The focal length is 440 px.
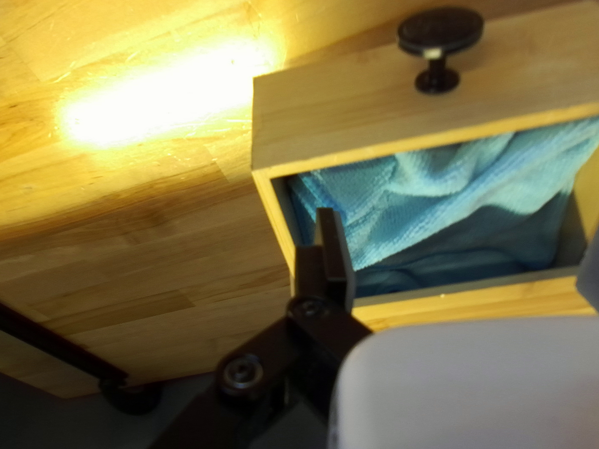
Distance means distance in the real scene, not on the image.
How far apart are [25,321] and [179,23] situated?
1.512ft

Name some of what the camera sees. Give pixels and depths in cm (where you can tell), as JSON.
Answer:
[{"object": "round black knob", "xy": [439, 31], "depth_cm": 19.5}, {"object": "crumpled light-blue microfibre towel", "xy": [439, 193]}]

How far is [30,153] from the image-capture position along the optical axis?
0.349m

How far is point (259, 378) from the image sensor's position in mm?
90

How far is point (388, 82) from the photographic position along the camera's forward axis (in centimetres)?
22.0

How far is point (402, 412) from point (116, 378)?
731 millimetres

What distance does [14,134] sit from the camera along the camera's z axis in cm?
33.4

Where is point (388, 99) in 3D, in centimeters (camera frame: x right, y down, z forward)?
(4.2, -5.9, 21.1)

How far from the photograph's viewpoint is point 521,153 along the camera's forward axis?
221mm

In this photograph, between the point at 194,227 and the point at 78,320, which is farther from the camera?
the point at 78,320

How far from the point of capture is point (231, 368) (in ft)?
0.300

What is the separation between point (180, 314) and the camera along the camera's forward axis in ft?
1.862

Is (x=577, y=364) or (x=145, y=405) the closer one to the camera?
(x=577, y=364)

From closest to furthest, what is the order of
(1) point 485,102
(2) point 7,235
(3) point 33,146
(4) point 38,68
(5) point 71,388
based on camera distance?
1. (1) point 485,102
2. (4) point 38,68
3. (3) point 33,146
4. (2) point 7,235
5. (5) point 71,388

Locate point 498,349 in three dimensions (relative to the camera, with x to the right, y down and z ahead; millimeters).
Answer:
(32, 21, 73)

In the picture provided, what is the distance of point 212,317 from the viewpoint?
22.80 inches

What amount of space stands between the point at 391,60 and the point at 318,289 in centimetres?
16.5

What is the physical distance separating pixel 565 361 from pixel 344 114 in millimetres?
156
